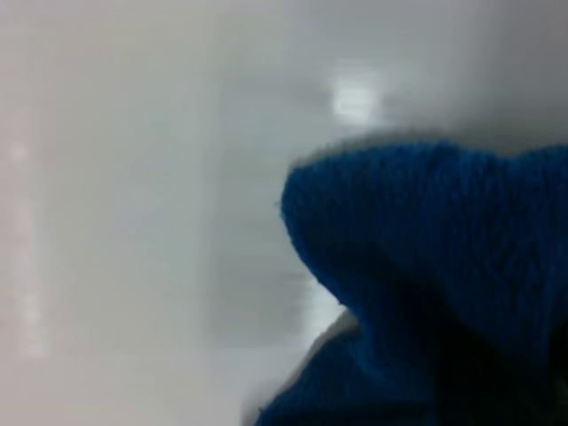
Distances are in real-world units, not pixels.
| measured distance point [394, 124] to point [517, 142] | 1.0 in |
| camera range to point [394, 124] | 4.4 in |
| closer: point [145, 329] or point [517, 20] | point [517, 20] |
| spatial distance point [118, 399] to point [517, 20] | 5.0 in |
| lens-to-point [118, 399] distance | 5.5 in |
